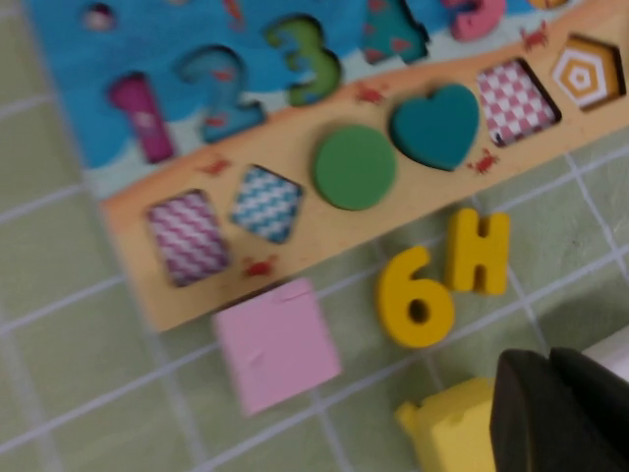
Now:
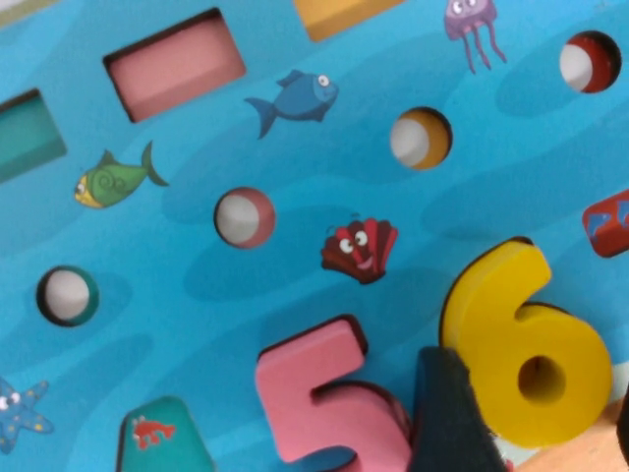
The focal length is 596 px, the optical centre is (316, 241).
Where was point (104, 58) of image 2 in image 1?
out of view
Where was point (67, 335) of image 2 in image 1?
out of view
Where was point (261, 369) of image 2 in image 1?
out of view
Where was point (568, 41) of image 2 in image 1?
out of view
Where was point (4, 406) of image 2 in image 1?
out of view
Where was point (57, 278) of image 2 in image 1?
out of view
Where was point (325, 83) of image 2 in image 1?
out of view
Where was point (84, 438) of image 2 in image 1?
out of view
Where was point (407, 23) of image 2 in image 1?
out of view
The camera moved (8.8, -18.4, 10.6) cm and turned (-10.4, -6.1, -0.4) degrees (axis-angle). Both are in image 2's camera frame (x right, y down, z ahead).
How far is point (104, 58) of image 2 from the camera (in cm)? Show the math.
Match in image 1: out of view, so can't triangulate
Depth by eye ≈ 11.7 cm
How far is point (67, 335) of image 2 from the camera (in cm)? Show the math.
Match in image 1: out of view, so can't triangulate
Depth by eye ≈ 11.9 cm
